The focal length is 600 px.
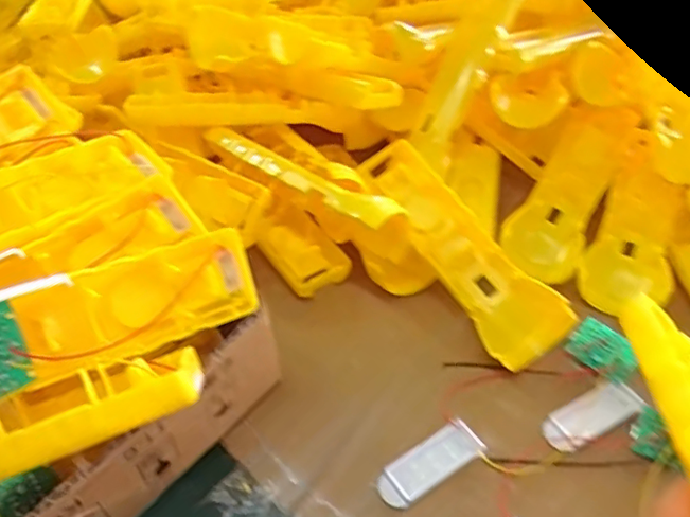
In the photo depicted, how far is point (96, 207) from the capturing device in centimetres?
28.7

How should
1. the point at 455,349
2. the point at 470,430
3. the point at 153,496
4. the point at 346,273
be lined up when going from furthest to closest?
the point at 346,273
the point at 455,349
the point at 470,430
the point at 153,496

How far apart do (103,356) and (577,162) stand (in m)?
0.34

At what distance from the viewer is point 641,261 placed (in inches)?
15.25

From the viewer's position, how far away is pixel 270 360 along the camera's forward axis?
12.41 inches

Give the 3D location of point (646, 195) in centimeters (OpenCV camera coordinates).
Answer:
(20.8, -4.4, 41.3)

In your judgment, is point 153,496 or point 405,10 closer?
point 153,496

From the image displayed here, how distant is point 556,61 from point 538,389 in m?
0.26

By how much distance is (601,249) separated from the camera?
0.39 meters

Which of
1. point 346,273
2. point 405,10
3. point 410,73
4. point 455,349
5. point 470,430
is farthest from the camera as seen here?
point 405,10

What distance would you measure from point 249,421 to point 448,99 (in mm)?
260

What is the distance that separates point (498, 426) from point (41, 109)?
311 millimetres

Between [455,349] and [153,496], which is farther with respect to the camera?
[455,349]

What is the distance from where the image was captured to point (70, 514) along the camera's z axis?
23.6cm

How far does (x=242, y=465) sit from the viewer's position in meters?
0.31

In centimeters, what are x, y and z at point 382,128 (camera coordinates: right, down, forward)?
(2.9, -10.1, 46.5)

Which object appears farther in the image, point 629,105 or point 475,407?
point 629,105

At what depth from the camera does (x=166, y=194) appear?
1.027 feet

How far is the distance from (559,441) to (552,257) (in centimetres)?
13.6

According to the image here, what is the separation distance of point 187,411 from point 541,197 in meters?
0.27

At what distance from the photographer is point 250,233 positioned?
374 millimetres

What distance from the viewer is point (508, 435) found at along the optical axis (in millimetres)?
317

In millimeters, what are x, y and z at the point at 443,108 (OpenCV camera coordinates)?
(71, -108, 429)
